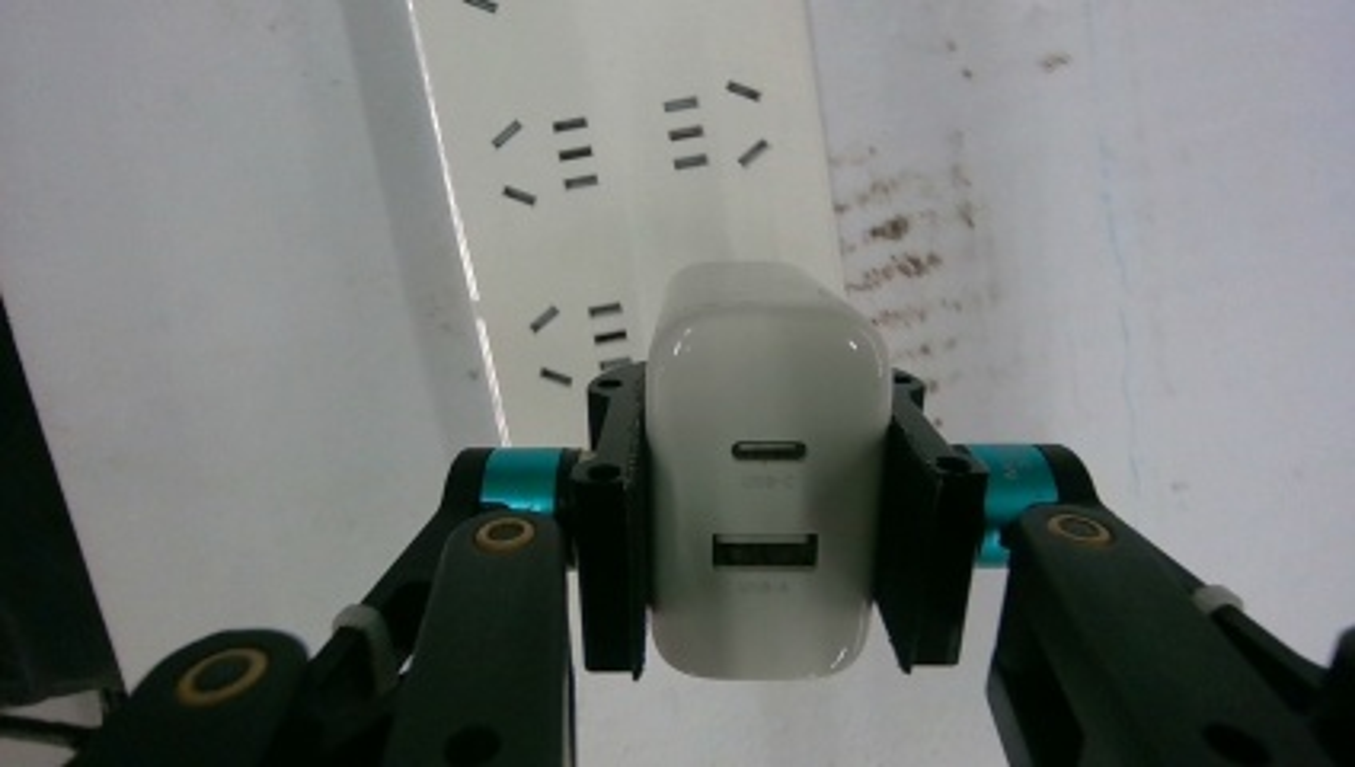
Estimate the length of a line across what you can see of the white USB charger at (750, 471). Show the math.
Physical span: about 2.9 cm
Edges: (653, 471), (880, 471)
Apparent span = 880 - 653 = 227 px
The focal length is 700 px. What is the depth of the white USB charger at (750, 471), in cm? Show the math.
Depth = focal length * physical span / apparent span = 700 * 2.9 / 227 = 8.9 cm
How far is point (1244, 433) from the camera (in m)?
0.197
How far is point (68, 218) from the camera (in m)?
0.183
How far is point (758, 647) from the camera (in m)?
0.094
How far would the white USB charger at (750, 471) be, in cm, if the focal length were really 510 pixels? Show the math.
Depth = focal length * physical span / apparent span = 510 * 2.9 / 227 = 6.5 cm
